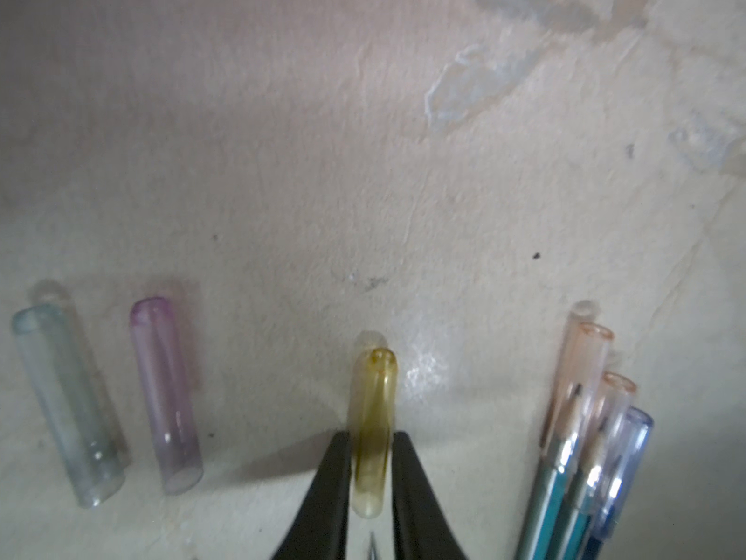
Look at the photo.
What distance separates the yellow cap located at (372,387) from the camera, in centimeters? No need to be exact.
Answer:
That's 9 cm.
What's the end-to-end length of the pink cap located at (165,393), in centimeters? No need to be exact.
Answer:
Maybe 5 cm.
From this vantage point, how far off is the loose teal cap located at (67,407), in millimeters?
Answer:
Depth: 79 mm.
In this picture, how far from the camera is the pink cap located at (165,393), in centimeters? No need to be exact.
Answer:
Somewhere near 8 cm.
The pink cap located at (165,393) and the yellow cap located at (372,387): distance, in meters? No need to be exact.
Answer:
About 0.05 m, straight-line.
